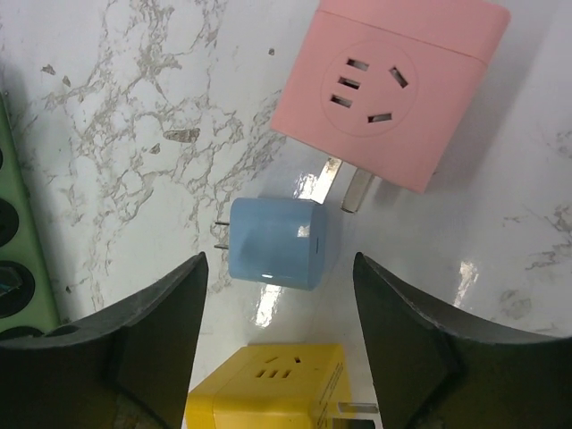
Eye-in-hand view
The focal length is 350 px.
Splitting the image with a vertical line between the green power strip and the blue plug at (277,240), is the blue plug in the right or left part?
Right

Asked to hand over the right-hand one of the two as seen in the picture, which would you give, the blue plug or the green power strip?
The blue plug

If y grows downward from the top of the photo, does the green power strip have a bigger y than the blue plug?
Yes

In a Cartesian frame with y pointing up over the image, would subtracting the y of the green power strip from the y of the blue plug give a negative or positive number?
Positive

